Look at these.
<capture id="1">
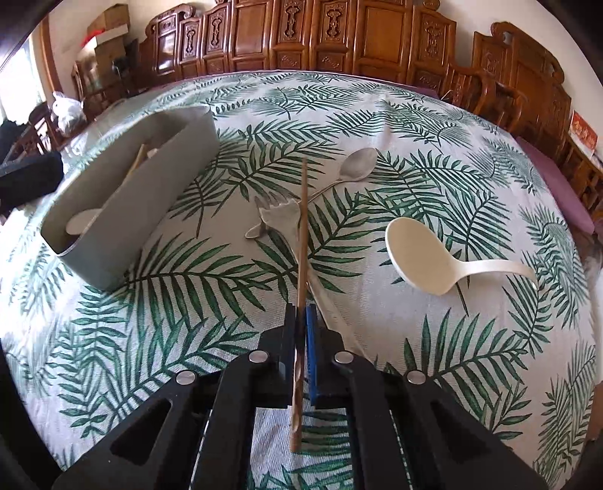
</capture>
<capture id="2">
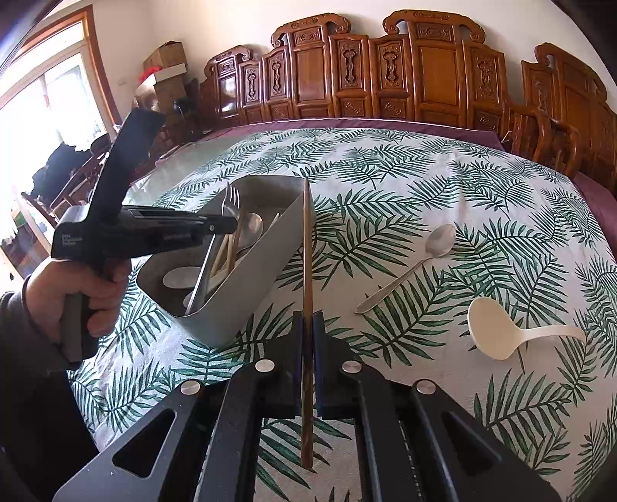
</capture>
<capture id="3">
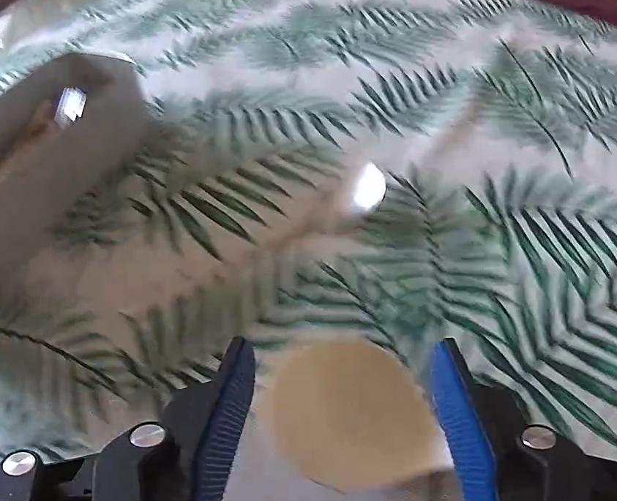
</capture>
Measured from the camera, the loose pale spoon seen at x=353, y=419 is 145 mm away.
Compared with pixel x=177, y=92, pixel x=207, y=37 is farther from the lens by 64 mm.
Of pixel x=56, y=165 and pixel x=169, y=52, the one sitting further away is pixel x=169, y=52.
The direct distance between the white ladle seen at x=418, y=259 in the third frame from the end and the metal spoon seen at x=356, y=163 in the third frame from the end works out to 114 mm.
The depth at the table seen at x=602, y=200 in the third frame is 219 mm.
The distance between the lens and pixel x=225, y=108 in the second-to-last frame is 1504 mm.
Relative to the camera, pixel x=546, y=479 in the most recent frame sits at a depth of 61 mm.
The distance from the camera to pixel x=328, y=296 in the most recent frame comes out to 199 mm.
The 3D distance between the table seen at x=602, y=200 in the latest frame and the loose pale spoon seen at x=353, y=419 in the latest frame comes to 191 mm.
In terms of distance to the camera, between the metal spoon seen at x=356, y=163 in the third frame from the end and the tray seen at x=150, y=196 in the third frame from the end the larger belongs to the metal spoon.
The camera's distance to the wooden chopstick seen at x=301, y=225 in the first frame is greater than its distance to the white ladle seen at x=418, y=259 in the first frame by 31 mm.
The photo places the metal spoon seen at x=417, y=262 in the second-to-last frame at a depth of 220 mm.
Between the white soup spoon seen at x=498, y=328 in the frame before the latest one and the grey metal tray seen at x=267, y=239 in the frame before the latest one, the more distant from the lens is the grey metal tray.
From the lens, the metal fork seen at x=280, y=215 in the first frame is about 152 mm away.
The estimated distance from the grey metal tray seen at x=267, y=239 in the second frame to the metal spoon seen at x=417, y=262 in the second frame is 148 mm.
